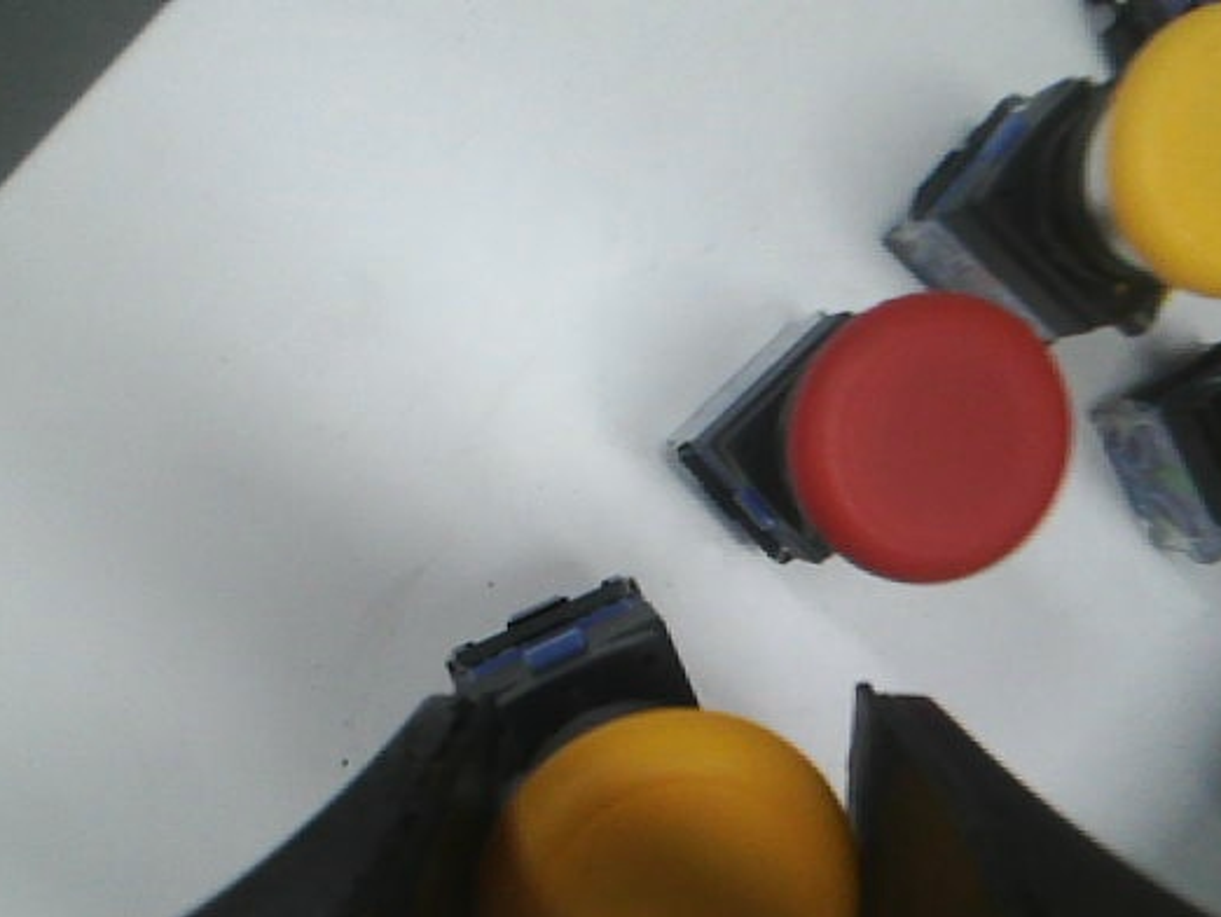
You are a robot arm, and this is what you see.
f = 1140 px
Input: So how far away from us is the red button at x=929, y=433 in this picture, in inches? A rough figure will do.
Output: 6
